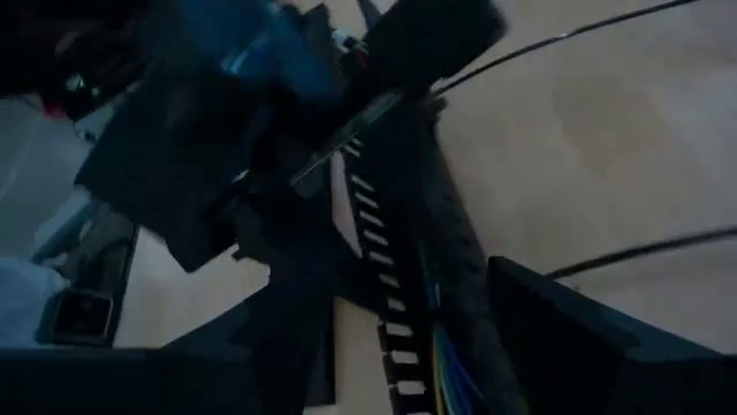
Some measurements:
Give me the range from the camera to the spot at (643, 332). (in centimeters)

Depth: 6.3 centimeters.

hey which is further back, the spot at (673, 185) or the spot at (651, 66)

The spot at (651, 66) sits farther back.

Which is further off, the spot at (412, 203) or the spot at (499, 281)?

The spot at (412, 203) is further away.

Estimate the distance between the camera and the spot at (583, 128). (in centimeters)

Estimated at 22.9 centimeters.

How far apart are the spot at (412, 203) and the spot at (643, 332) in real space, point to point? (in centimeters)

I'd say 15.9 centimeters.

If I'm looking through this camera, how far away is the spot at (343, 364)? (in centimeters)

Depth: 24.0 centimeters.

